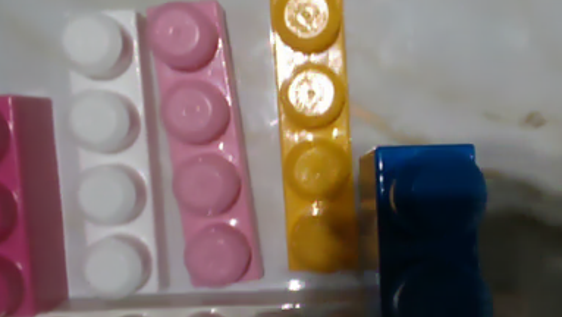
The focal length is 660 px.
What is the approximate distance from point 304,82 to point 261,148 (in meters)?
0.05

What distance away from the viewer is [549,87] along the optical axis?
30.3 centimetres

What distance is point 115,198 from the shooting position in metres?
0.28

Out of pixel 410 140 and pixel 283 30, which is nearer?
pixel 283 30

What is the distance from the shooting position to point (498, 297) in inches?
12.13

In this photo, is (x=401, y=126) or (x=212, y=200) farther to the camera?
(x=401, y=126)

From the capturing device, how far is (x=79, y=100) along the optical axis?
279 mm

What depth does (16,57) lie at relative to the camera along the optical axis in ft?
1.03

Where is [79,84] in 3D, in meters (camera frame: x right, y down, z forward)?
(-0.086, -0.031, 0.293)

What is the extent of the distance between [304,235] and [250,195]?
37 mm

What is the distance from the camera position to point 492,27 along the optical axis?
30.3cm

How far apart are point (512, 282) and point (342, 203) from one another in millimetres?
95

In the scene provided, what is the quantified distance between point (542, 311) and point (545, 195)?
0.182ft

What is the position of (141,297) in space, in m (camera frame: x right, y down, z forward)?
(-0.064, 0.064, 0.306)

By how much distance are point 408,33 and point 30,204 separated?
181 mm

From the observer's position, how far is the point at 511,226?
0.31 metres

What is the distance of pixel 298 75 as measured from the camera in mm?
276

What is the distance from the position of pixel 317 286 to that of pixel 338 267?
3.3cm

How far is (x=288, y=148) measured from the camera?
288mm

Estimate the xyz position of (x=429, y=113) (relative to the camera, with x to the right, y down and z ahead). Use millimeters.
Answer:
(68, -21, 306)
